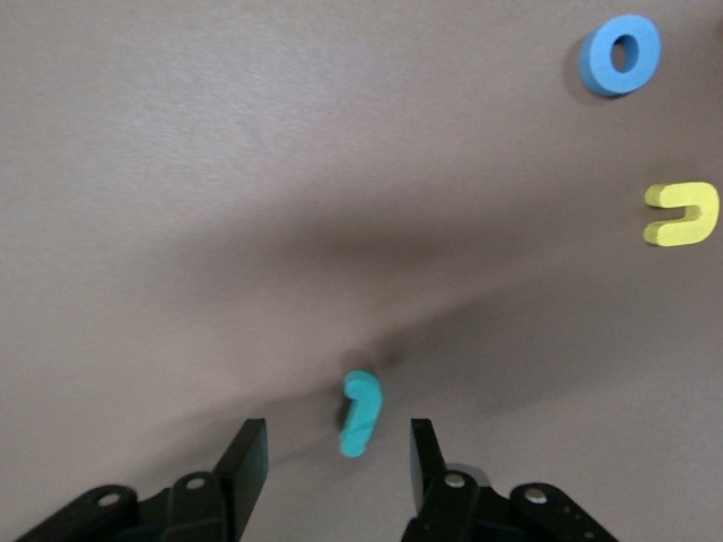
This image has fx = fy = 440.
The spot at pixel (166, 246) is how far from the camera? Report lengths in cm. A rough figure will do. Around 15 centimetres.
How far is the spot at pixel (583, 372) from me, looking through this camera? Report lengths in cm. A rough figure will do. Around 18 centimetres.
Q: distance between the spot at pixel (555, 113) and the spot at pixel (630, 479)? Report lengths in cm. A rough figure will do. Around 16 centimetres.
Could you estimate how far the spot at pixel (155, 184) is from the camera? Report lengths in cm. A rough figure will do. Around 15 centimetres.
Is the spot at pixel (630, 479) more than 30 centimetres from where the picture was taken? No.
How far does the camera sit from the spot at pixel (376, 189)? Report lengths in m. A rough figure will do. Around 0.15 metres.
